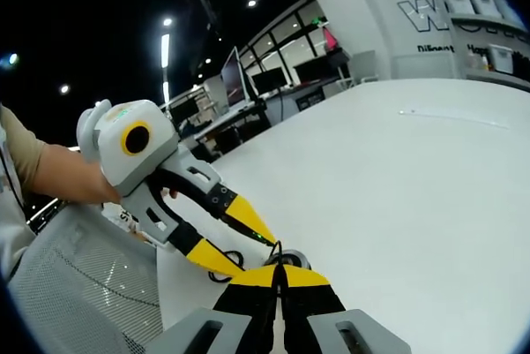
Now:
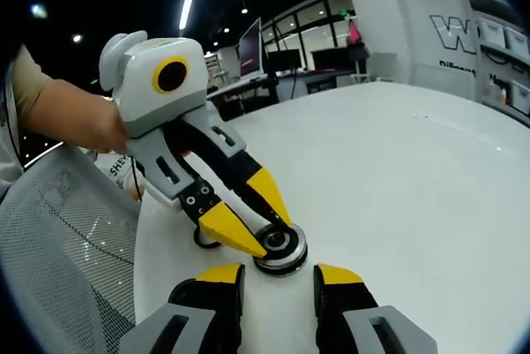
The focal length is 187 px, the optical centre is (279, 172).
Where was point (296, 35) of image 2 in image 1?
[276, 53]
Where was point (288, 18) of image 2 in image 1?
[265, 38]
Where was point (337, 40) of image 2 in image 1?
[315, 49]
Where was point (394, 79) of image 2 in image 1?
[378, 77]
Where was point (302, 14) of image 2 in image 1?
[276, 31]
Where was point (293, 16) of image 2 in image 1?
[268, 34]
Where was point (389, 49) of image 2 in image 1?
[366, 48]
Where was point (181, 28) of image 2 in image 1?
[164, 66]
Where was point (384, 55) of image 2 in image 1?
[364, 54]
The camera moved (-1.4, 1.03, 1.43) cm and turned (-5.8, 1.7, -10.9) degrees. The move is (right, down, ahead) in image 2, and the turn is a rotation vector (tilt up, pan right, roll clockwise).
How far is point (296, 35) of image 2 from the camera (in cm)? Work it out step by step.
In image 1: (276, 53)
Lens distortion: too large to triangulate
Depth by eye ≈ 272.7 cm
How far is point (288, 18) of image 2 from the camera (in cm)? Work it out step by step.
In image 1: (265, 38)
Lens distortion: too large to triangulate
Depth by eye ≈ 259.3 cm
